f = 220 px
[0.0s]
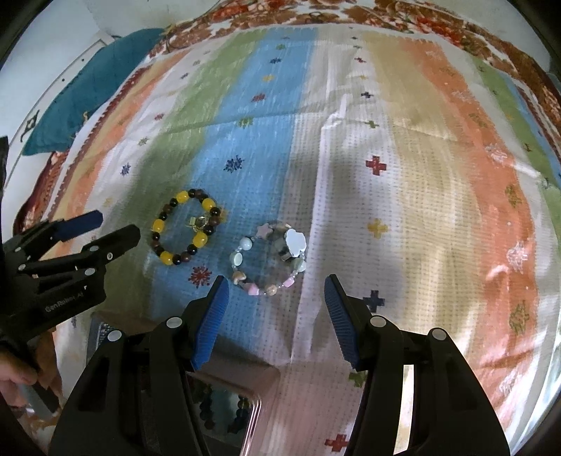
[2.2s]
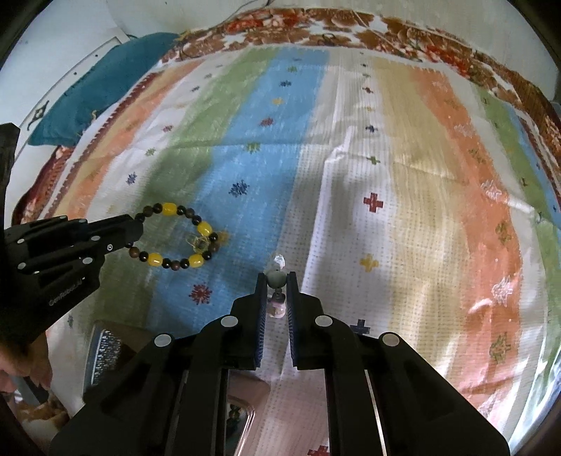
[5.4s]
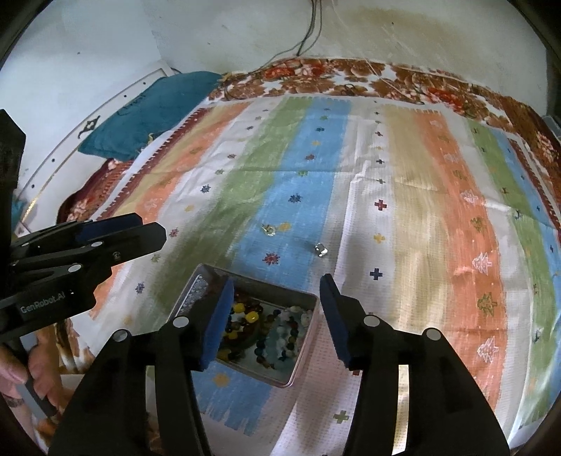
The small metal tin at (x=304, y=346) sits 16.4cm from the camera.
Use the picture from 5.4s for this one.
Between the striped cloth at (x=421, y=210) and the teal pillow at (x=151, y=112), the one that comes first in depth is the striped cloth.
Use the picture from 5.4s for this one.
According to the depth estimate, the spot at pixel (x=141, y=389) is 4.9cm from the camera.
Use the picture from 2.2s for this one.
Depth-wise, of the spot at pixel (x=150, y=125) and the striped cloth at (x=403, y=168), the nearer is the striped cloth at (x=403, y=168).
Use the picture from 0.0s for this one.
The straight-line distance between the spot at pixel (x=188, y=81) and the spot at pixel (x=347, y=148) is 34.1cm.
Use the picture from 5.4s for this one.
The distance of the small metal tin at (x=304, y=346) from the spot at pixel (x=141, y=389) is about 14.1cm.
